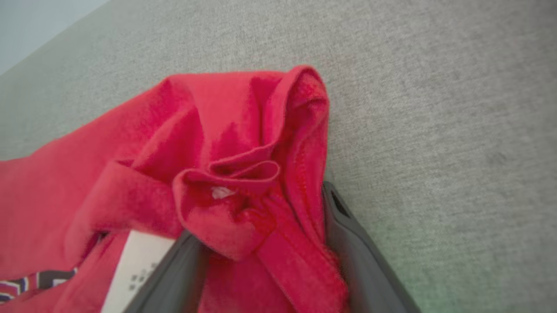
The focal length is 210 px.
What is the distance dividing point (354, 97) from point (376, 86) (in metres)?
0.011

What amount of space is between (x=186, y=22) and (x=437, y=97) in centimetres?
17.2

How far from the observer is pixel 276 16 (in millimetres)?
131

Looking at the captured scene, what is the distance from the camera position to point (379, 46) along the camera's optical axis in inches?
4.08

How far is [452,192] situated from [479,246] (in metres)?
0.021

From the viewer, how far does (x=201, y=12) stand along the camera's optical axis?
6.11 inches

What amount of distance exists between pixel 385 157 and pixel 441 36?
0.212 ft

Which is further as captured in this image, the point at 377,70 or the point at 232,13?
the point at 232,13

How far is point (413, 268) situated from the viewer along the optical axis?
0.081 m

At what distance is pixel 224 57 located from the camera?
0.452 feet

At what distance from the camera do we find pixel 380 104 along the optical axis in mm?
97

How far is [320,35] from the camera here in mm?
116

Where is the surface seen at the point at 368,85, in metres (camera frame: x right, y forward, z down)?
(0.043, 0.101, -0.042)

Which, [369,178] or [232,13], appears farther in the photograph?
[232,13]

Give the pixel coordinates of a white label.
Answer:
(135, 261)

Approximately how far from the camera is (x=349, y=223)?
0.079 metres

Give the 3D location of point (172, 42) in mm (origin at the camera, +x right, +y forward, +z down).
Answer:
(-78, 156, -97)

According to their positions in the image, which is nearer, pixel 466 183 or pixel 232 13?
pixel 466 183
